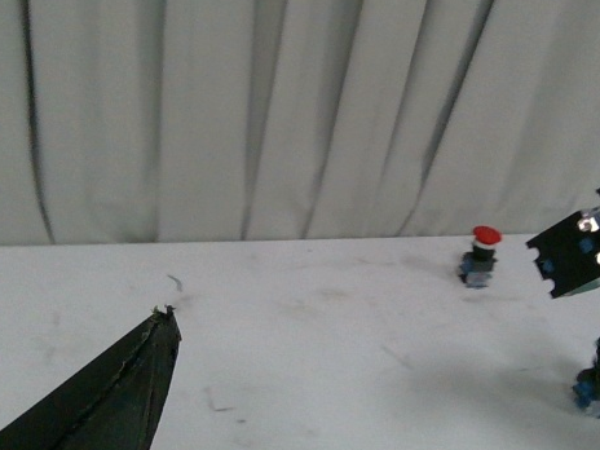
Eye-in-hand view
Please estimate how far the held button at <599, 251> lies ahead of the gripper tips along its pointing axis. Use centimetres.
11.6 centimetres
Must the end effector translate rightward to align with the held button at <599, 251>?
yep
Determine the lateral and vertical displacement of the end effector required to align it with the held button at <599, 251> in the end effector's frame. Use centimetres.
right: 11.2 centimetres, down: 6.5 centimetres
